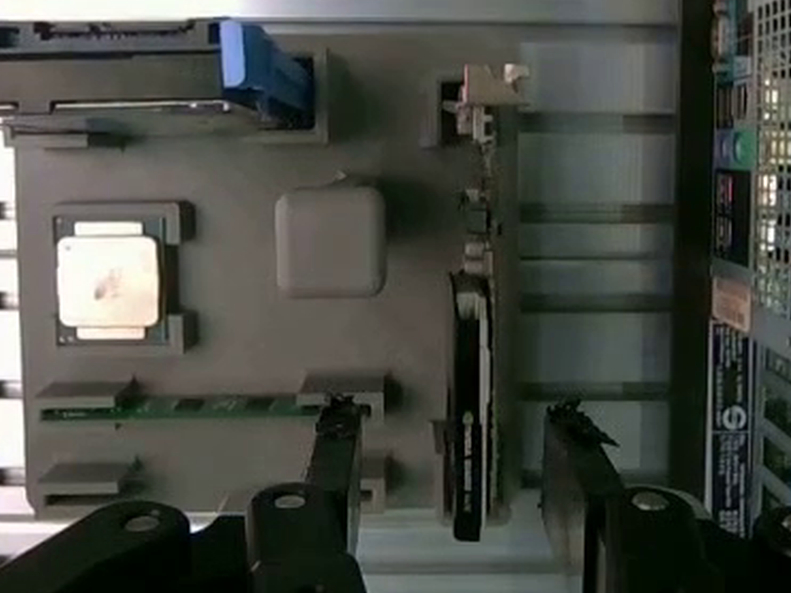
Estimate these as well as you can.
the square silver processor chip @ (107,271) width = 4.4 centimeters
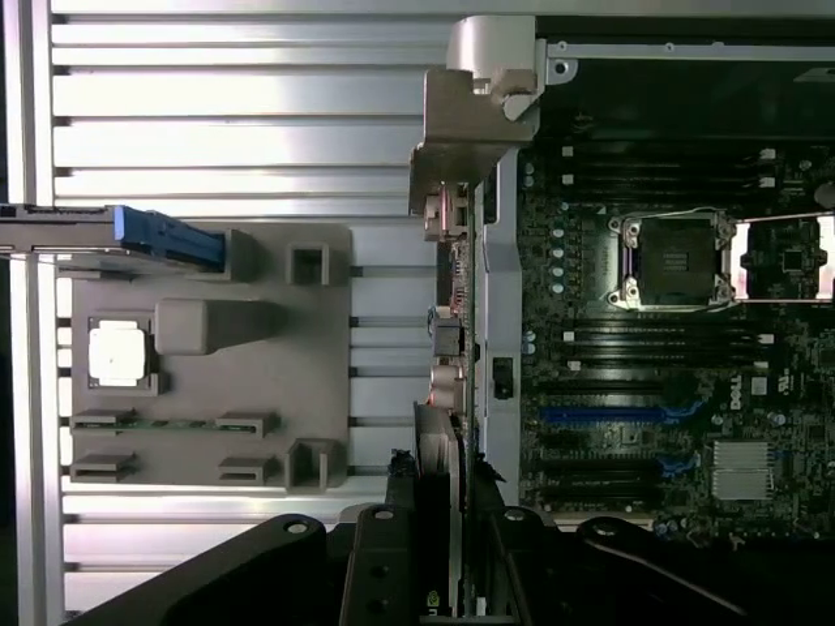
the CPU socket @ (673,253) width = 8.1 centimeters
